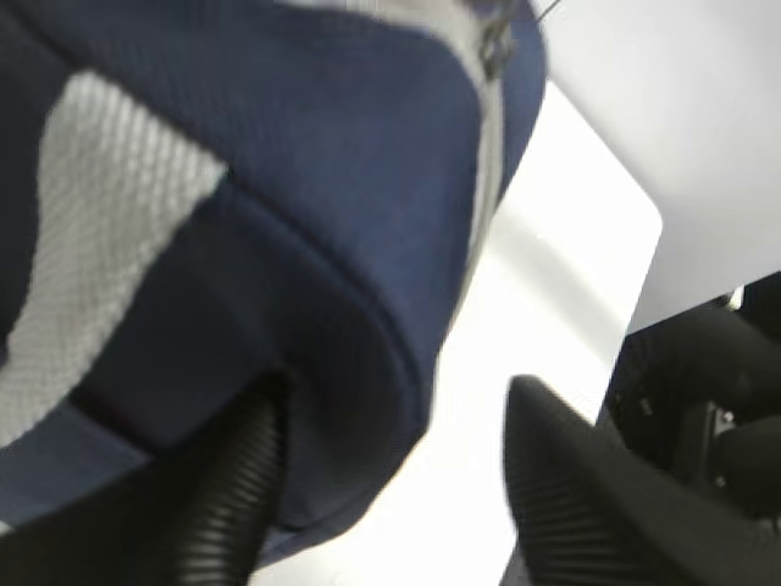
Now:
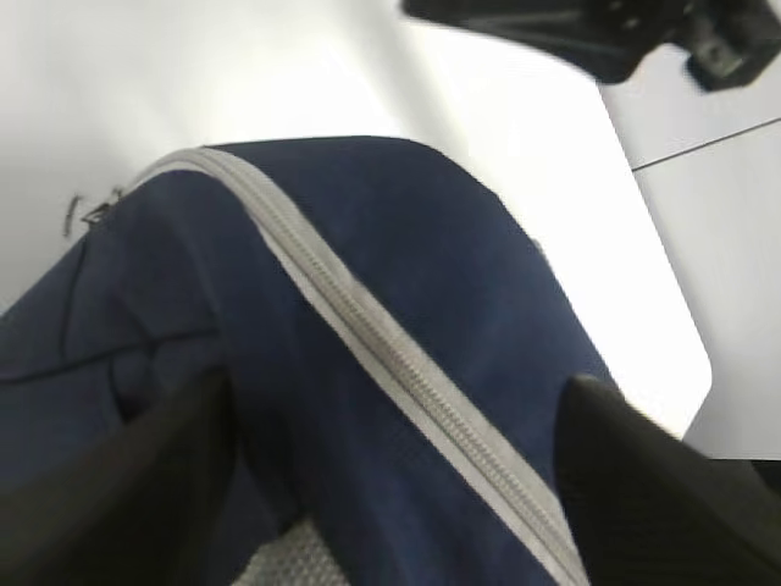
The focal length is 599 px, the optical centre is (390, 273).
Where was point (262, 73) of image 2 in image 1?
out of view
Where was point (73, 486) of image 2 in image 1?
on the gripper
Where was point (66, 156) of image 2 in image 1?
out of view
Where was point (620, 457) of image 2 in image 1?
on the gripper
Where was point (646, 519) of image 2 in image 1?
on the gripper
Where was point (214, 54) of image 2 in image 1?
out of view
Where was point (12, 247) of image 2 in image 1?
out of view
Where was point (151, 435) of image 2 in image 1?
on the gripper
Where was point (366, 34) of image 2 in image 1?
out of view
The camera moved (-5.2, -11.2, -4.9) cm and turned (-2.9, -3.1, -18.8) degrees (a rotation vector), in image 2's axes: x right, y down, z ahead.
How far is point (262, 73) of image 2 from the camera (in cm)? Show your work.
Same point in image 1: out of view, so can't triangulate
Depth ≈ 30.3 cm
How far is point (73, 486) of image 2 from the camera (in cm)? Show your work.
Same point in image 1: it moves with the camera, so can't triangulate
Depth ≈ 7.4 cm
